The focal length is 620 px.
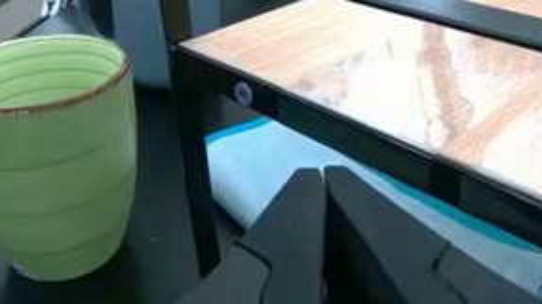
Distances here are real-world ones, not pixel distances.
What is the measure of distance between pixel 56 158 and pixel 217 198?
106 mm

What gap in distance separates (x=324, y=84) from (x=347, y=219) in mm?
94

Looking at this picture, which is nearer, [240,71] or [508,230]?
[508,230]

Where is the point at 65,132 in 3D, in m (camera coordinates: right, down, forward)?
(-0.089, -0.009, 0.265)

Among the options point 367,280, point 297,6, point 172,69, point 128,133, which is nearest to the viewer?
point 367,280

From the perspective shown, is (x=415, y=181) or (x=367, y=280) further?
(x=415, y=181)

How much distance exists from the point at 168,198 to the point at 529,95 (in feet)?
0.810

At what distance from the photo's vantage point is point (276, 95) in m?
0.173

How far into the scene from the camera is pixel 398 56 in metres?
0.189

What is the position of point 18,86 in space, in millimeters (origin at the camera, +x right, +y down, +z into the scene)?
(-128, -33, 306)

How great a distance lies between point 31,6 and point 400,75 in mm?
3340

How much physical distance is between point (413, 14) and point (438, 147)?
35mm

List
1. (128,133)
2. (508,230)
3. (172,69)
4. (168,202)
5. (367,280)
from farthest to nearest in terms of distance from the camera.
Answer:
(168,202), (128,133), (172,69), (508,230), (367,280)

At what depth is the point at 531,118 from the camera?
155mm

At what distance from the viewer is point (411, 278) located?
0.067 metres

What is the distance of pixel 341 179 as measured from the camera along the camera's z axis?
9.8cm

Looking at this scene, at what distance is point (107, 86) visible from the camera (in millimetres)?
273

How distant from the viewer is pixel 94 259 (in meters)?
0.317

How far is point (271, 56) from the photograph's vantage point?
0.190 metres

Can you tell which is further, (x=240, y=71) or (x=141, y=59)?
(x=141, y=59)

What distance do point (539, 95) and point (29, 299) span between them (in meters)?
0.250

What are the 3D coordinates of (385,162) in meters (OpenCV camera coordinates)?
(0.028, 0.002, 0.153)

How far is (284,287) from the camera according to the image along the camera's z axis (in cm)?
6.5
